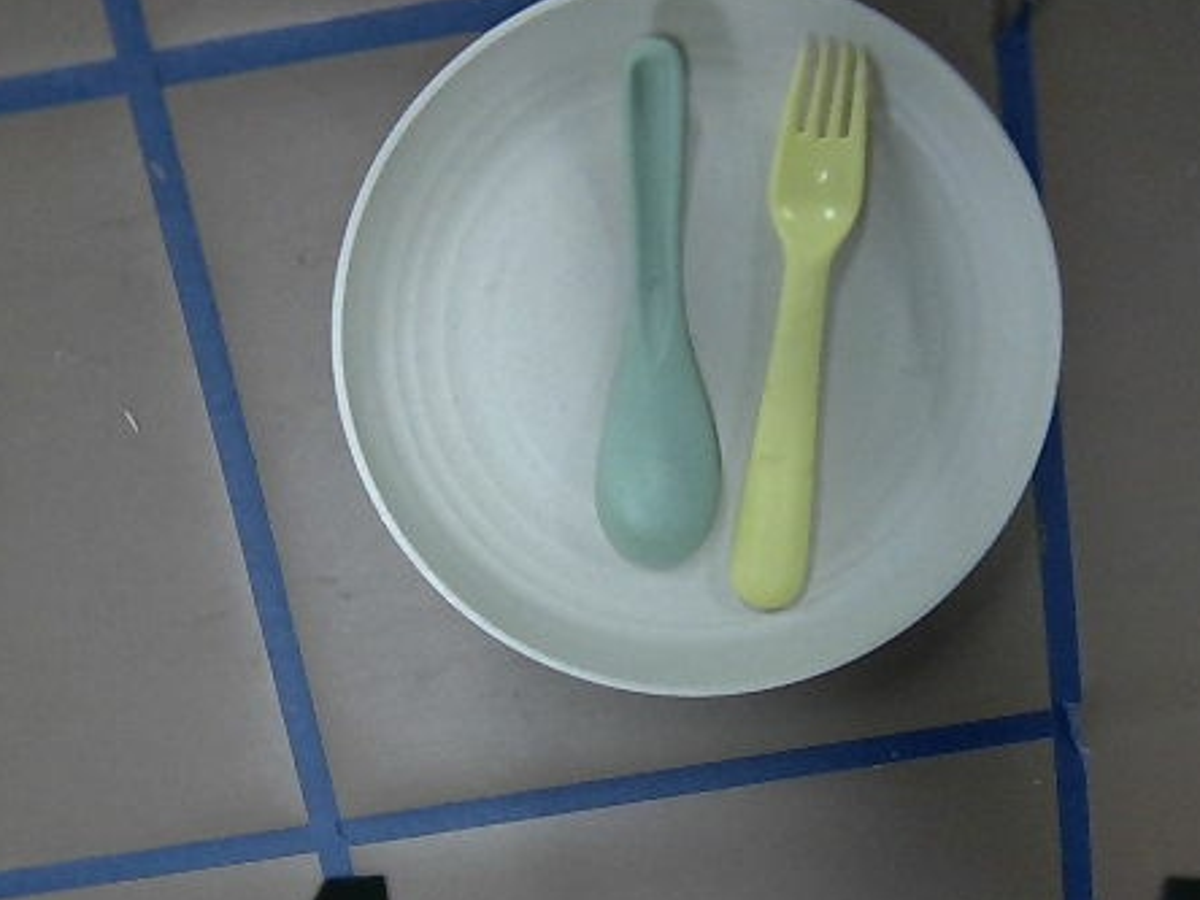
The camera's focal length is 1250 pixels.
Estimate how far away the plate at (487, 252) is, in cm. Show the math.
Actual span ≈ 19.9 cm
Edge pixels: (333, 331), (1058, 331)
Span in pixels = 1058 - 333 = 725 px
Distance from the camera = focal length * actual span / span in pixels = 1250 * 19.9 / 725 = 34.3 cm
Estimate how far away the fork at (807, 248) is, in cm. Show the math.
Actual span ≈ 16.0 cm
Edge pixels: (757, 606), (837, 44)
Span in pixels = sqrt((837 - 757)^2 + (606 - 44)^2) = 568 px
Distance from the camera = focal length * actual span / span in pixels = 1250 * 16.0 / 568 = 35.2 cm
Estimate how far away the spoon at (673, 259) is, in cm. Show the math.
Actual span ≈ 13.8 cm
Edge pixels: (652, 566), (686, 86)
Span in pixels = sqrt((686 - 652)^2 + (566 - 86)^2) = 481 px
Distance from the camera = focal length * actual span / span in pixels = 1250 * 13.8 / 481 = 35.9 cm
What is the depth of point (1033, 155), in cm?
35.7
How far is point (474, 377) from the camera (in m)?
0.363
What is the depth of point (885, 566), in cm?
38.4
